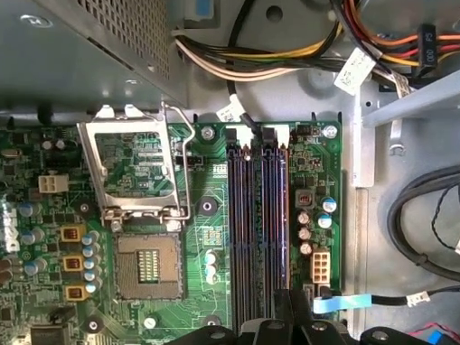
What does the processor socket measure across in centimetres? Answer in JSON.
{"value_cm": 4.1}
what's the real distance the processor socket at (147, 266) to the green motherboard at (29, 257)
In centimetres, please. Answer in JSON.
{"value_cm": 7.4}
